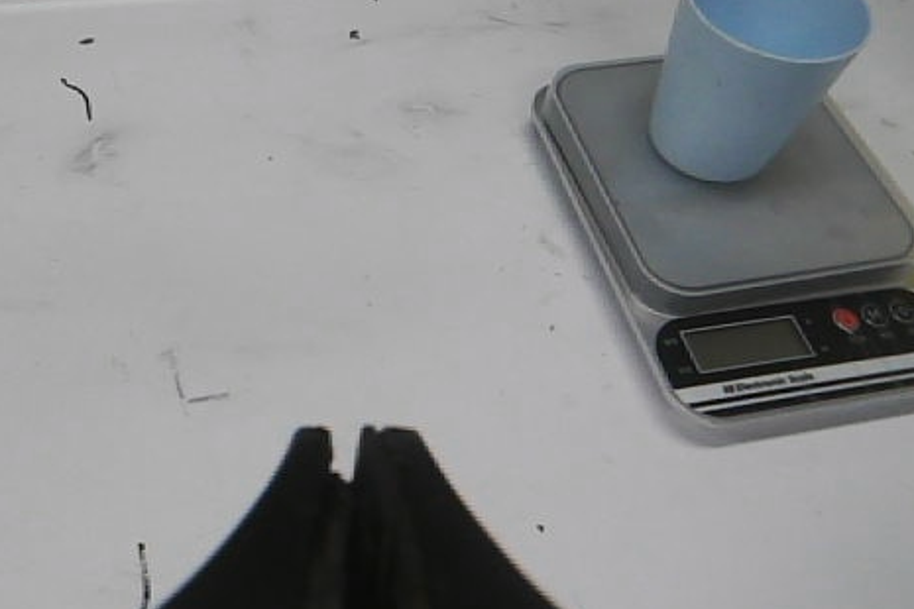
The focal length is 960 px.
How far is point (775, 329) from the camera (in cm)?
41.6
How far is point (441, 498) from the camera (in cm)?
10.1
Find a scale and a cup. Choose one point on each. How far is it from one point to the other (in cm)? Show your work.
Scale: at (783, 311), depth ~ 42.2 cm
Cup: at (769, 26), depth ~ 42.4 cm
Offset across the image ~ 12.5 cm
Depth offset = 42.4 - 42.2 = 0.2 cm
Straight-line distance = sqrt(offset across the image**2 + depth offset**2) = sqrt(12.5**2 + 0.2**2) = 12.5 cm
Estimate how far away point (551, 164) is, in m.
0.50
